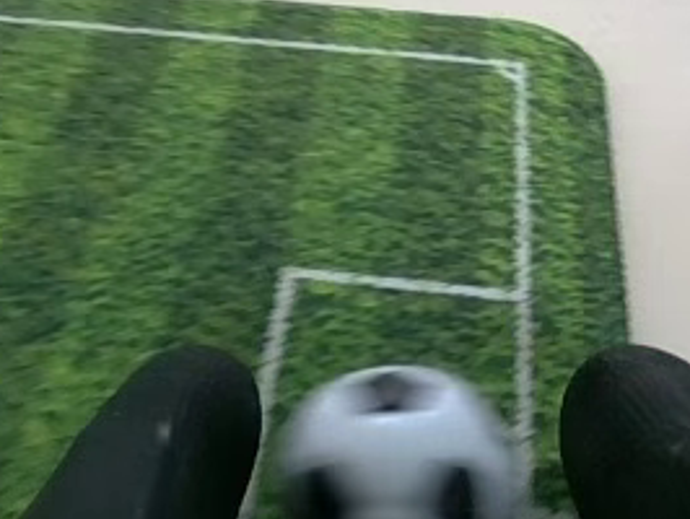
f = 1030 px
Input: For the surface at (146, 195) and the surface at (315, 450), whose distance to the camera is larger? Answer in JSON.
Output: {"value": "surface at (146, 195)"}
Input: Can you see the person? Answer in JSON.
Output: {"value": false}
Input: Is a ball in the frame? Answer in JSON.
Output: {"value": true}
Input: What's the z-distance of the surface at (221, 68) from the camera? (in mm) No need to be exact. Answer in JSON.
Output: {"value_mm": 174}
